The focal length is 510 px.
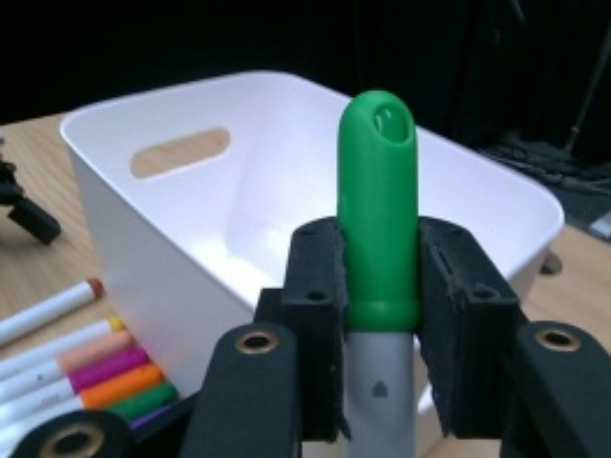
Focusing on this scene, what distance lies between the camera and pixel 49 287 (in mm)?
401

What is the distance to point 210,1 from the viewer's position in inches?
53.88

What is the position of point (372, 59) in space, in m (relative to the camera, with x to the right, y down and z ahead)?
(0.249, -0.623, 1.835)

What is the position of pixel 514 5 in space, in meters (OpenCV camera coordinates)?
(0.681, -0.726, 1.590)

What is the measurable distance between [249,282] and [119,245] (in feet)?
0.478

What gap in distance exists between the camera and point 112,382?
1.027ft

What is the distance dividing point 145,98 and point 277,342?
30.4cm

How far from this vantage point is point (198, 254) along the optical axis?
42.7cm

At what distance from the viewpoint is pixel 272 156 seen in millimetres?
422

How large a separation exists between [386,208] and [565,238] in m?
0.464

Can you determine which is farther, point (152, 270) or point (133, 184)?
point (133, 184)

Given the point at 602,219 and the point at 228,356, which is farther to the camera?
the point at 602,219

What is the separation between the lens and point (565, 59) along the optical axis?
6.808 ft

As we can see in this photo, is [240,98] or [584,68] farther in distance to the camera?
[584,68]

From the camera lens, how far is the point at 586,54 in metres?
2.015

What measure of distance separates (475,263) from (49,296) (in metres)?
0.383

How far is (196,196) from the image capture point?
0.405 metres
